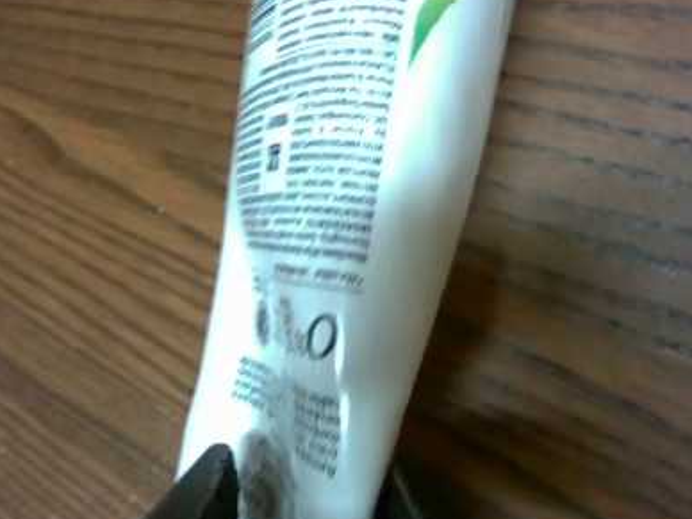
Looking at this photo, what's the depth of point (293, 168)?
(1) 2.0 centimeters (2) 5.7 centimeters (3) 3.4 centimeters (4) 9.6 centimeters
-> (4)
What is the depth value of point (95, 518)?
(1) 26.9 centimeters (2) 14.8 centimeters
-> (2)
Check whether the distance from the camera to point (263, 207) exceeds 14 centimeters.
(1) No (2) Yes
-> (1)
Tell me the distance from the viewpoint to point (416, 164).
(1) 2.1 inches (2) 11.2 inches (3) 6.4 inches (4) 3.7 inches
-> (4)
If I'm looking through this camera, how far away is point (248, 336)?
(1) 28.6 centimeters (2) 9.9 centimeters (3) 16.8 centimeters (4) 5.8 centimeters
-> (2)
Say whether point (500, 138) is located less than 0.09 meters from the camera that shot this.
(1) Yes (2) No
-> (2)
